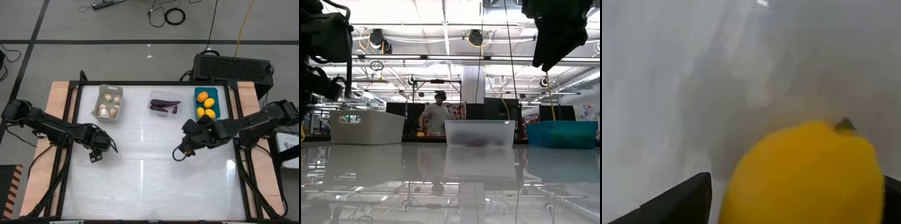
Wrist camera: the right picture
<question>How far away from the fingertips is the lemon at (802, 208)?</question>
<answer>3.4 cm away.</answer>
